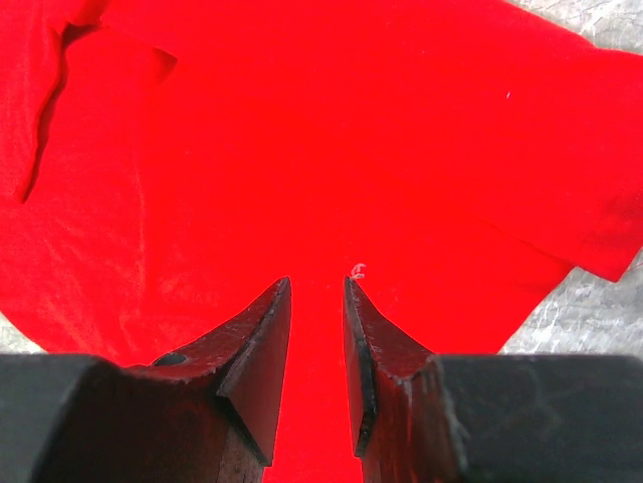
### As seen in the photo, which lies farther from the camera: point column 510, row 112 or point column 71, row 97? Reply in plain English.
Between point column 510, row 112 and point column 71, row 97, the object deeper in the scene is point column 71, row 97.

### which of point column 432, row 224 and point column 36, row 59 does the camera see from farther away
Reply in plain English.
Of point column 432, row 224 and point column 36, row 59, the one sitting further away is point column 36, row 59.

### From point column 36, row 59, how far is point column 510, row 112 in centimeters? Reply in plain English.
In the real scene, point column 36, row 59 and point column 510, row 112 are separated by 30.7 cm, point to point.

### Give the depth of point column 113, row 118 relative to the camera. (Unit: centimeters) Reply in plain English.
The camera is separated from point column 113, row 118 by 26.7 cm.

